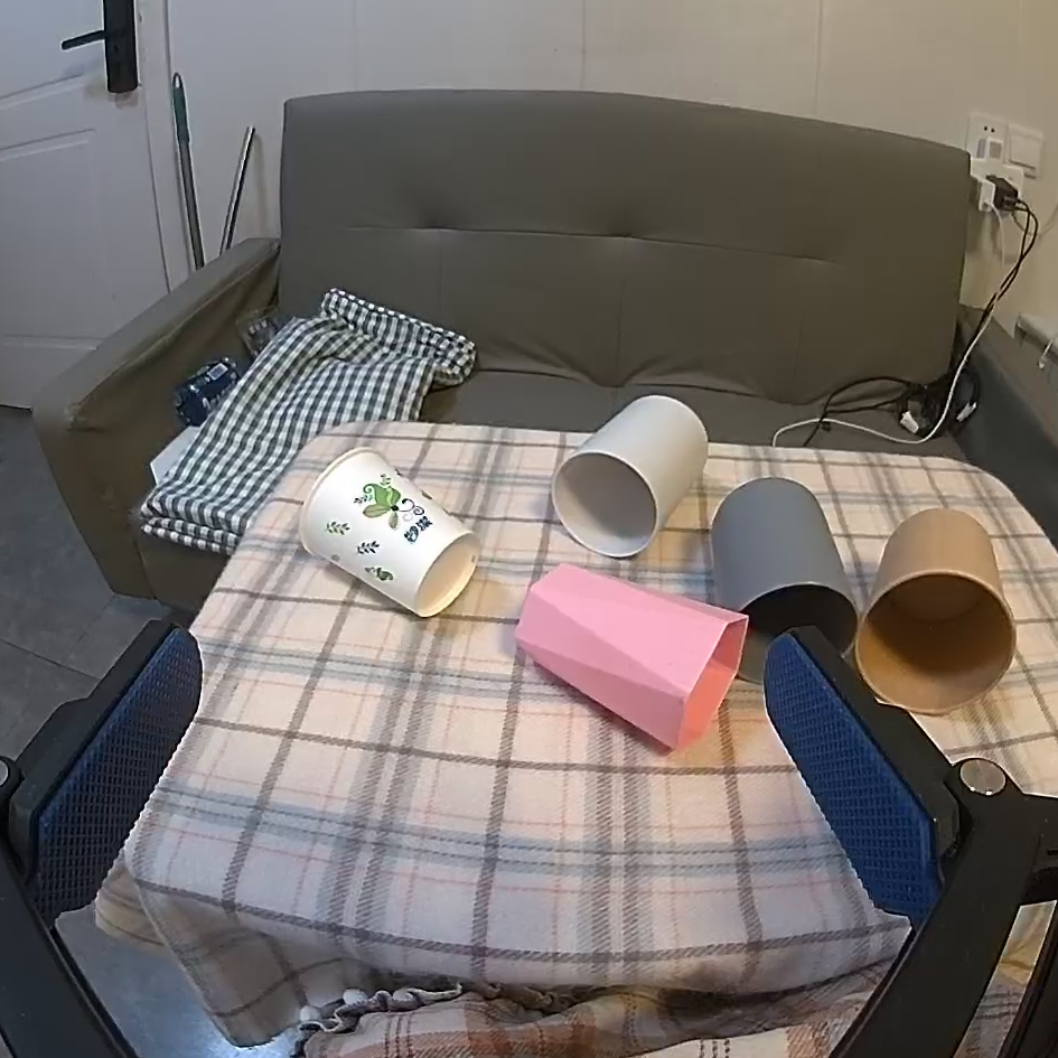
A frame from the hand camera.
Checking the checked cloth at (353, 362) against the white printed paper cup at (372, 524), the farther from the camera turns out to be the checked cloth.
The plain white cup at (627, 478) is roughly 64mm across.
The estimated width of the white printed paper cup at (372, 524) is 58mm.
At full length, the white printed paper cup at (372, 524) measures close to 99mm.
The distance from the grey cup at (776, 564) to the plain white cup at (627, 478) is 128mm.
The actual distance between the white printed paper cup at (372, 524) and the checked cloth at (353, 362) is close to 664mm.
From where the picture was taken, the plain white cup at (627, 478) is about 416mm away.
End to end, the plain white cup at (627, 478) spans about 113mm.
